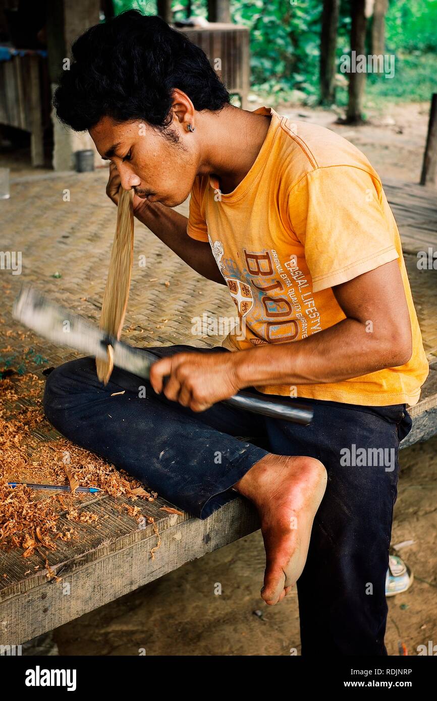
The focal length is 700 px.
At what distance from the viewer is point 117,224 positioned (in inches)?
90.8

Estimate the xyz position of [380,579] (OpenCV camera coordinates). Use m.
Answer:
(0.43, 0.61, 1.85)

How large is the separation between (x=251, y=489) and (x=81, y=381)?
648mm

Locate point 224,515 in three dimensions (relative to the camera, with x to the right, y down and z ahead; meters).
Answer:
(0.02, 0.47, 2.01)

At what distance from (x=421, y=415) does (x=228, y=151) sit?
1.25 m

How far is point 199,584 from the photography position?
9.71 feet

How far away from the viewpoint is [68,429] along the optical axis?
2152mm

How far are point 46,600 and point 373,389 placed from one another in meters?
0.98

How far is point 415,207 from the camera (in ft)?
16.7

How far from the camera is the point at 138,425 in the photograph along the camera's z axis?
80.0 inches

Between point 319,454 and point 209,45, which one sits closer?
point 319,454

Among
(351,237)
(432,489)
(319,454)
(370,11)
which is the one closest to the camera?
(351,237)

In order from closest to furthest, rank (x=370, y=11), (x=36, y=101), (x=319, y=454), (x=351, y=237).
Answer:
(x=351, y=237), (x=319, y=454), (x=36, y=101), (x=370, y=11)

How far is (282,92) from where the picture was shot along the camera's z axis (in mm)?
12164

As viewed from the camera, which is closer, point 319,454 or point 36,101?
point 319,454

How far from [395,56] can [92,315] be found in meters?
12.6

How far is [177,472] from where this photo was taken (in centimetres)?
193

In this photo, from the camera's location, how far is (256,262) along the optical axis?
1855 millimetres

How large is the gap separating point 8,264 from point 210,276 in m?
1.95

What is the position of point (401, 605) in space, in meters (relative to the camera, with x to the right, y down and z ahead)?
(0.72, 1.00, 2.74)

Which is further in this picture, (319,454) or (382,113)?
(382,113)

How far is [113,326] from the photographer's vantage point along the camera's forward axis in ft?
6.94

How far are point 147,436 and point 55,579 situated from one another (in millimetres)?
480
